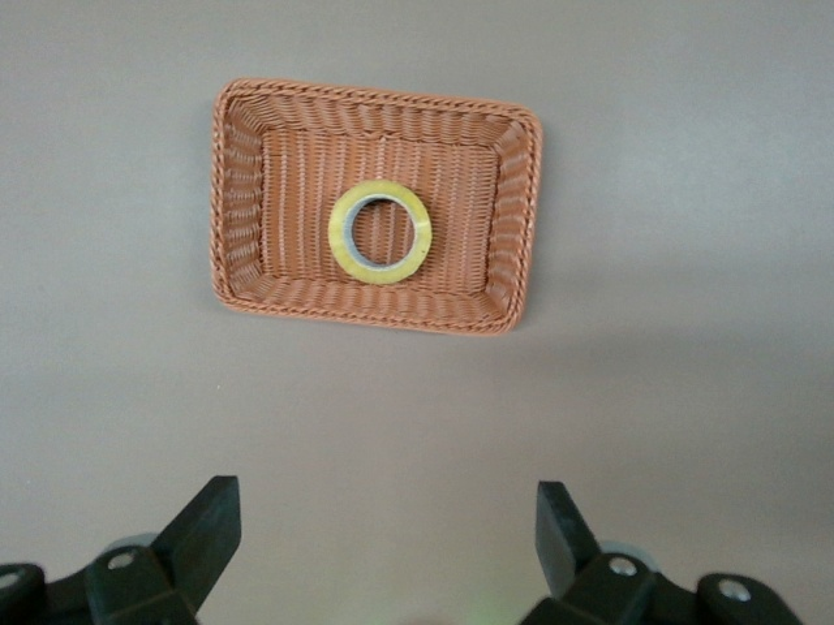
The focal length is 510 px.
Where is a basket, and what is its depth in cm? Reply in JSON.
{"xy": [241, 207], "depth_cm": 57.2}
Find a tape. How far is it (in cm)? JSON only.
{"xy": [340, 235], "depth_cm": 56.6}
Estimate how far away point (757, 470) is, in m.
0.650
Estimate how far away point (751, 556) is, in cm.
67.1
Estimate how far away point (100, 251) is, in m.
0.609
